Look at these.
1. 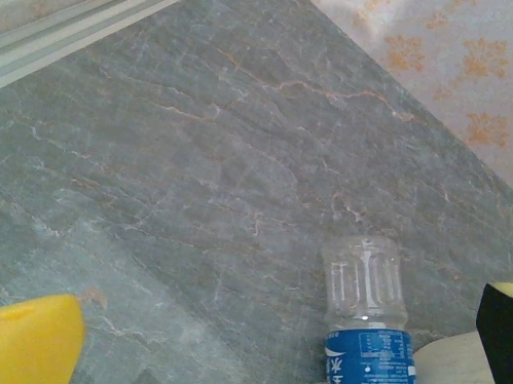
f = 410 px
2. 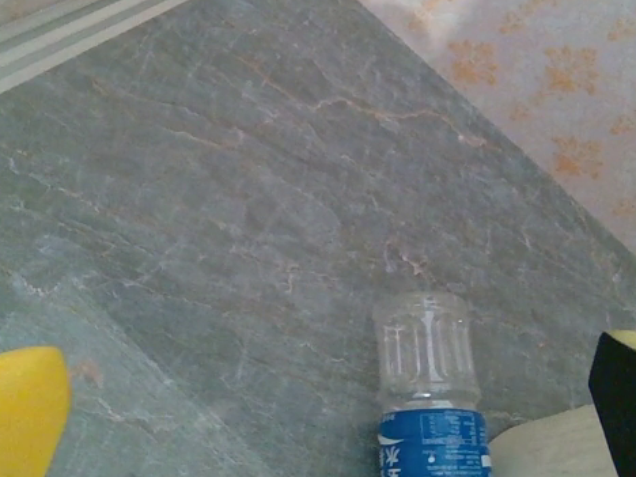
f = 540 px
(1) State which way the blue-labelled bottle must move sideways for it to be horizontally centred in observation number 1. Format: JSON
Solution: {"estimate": "left"}
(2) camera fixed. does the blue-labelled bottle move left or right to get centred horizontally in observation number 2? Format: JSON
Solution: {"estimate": "left"}
